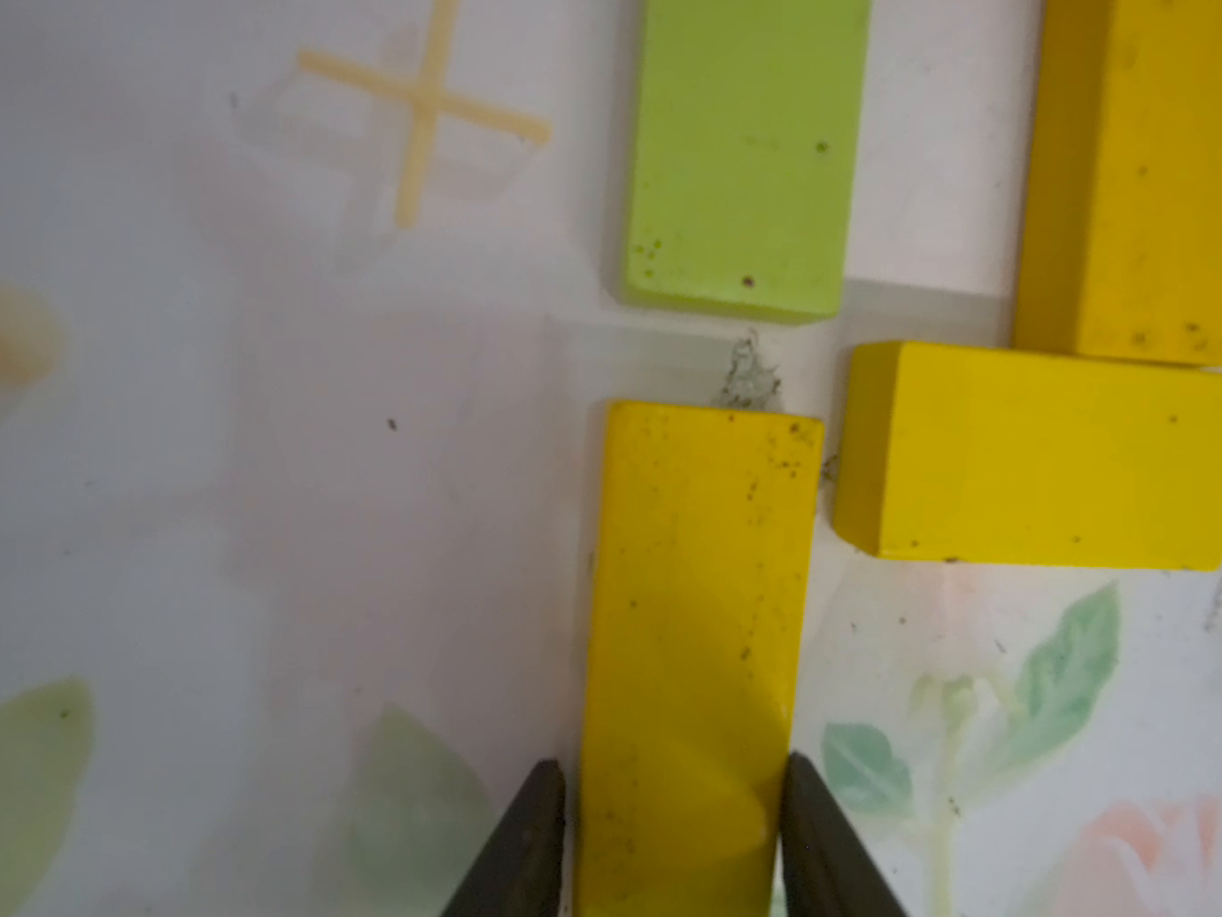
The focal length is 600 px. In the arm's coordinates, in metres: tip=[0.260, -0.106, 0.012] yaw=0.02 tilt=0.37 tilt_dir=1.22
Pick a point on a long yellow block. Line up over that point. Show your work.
Long yellow block: at (698, 643)
Where the gripper would land: (679, 796)
Error right in the picture ≈ 0.002 m
Error up in the picture ≈ 0.028 m
Picture right, in the arm's axes = (cos(yaw), sin(yaw)) = (cos(0.02), sin(0.02)) = (1.000, 0.020)
Picture up, in the arm's axes = (-sin(yaw), cos(yaw)) = (-0.020, 1.000)
Move = error right × picture right + error up × picture up = 0.002 × (1.000, 0.020) + 0.028 × (-0.020, 1.000) = (0.001, 0.028) m
Goal = tip + move = (0.260, -0.106) + (0.001, 0.028) = (0.261, -0.078) m
Length of the move = √(0.001² + 0.028²) = 0.028 m
Lined up before moving (within 0.02 m)? 0.028 ≥ 0.02, so no
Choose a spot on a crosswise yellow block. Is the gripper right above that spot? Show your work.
Crosswise yellow block: at (1044, 459)
Where the gripper would land: (679, 796)
Error right in the picture ≈ 0.054 m
Error up in the picture ≈ 0.051 m
Picture right, in the arm's axes = (cos(yaw), sin(yaw)) = (cos(0.02), sin(0.02)) = (1.000, 0.020)
Picture up, in the arm's axes = (-sin(yaw), cos(yaw)) = (-0.020, 1.000)
Move = error right × picture right + error up × picture up = 0.054 × (1.000, 0.020) + 0.051 × (-0.020, 1.000) = (0.053, 0.052) m
Goal = tip + move = (0.260, -0.106) + (0.053, 0.052) = (0.313, -0.054) m
Length of the move = √(0.053² + 0.052²) = 0.074 m
Lined up (within 0.02 m)? 0.074 ≥ 0.02, so no
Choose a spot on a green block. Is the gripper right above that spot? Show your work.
Green block: at (744, 128)
Where the gripper would land: (679, 796)
Error right in the picture ≈ 0.008 m
Error up in the picture ≈ 0.092 m
Picture right, in the arm's axes = (cos(yaw), sin(yaw)) = (cos(0.02), sin(0.02)) = (1.000, 0.020)
Picture up, in the arm's axes = (-sin(yaw), cos(yaw)) = (-0.020, 1.000)
Move = error right × picture right + error up × picture up = 0.008 × (1.000, 0.020) + 0.092 × (-0.020, 1.000) = (0.006, 0.092) m
Goal = tip + move = (0.260, -0.106) + (0.006, 0.092) = (0.266, -0.014) m
Length of the move = √(0.006² + 0.092²) = 0.092 m
Lined up (within 0.02 m)? 0.092 ≥ 0.02, so no
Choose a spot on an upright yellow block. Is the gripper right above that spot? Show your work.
Upright yellow block: at (1144, 146)
Where the gripper would land: (679, 796)
Error right in the picture ≈ 0.068 m
Error up in the picture ≈ 0.093 m
Picture right, in the arm's axes = (cos(yaw), sin(yaw)) = (cos(0.02), sin(0.02)) = (1.000, 0.020)
Picture up, in the arm's axes = (-sin(yaw), cos(yaw)) = (-0.020, 1.000)
Move = error right × picture right + error up × picture up = 0.068 × (1.000, 0.020) + 0.093 × (-0.020, 1.000) = (0.066, 0.094) m
Goal = tip + move = (0.260, -0.106) + (0.066, 0.094) = (0.326, -0.012) m
Length of the move = √(0.066² + 0.094²) = 0.115 m
Lined up (within 0.02 m)? 0.115 ≥ 0.02, so no
